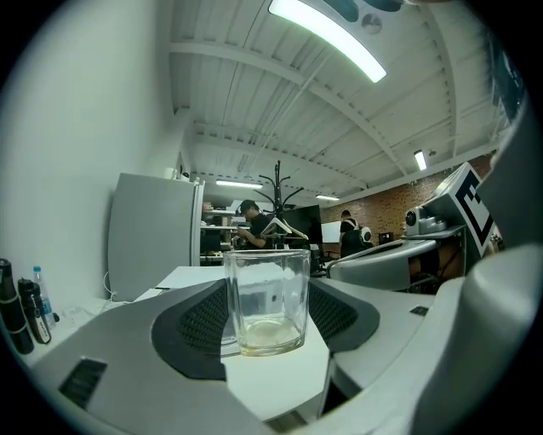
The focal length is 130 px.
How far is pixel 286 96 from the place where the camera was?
1.367 m

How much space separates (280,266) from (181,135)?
1918 mm

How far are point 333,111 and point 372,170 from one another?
108.28 inches

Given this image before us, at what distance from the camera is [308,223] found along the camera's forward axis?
7.677 ft

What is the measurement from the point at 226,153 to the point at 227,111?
1093 millimetres

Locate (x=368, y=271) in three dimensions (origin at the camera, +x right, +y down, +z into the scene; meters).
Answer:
(0.079, 0.045, 0.086)

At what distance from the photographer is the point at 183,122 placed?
1.257 m

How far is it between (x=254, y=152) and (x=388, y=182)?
4751 millimetres

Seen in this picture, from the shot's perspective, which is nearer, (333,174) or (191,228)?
(191,228)

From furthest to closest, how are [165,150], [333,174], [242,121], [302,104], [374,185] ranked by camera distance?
[374,185] → [333,174] → [242,121] → [302,104] → [165,150]

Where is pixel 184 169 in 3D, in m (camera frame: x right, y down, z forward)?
(-1.278, -0.698, 1.605)

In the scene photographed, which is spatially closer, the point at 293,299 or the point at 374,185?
the point at 293,299

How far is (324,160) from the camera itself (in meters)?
2.935

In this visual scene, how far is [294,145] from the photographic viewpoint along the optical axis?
242.4 centimetres

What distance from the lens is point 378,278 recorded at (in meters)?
0.080

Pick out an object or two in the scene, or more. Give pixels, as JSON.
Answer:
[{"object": "clear glass cup", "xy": [265, 298]}]

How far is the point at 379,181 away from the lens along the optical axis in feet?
12.868

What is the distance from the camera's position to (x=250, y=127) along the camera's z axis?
6.239 ft
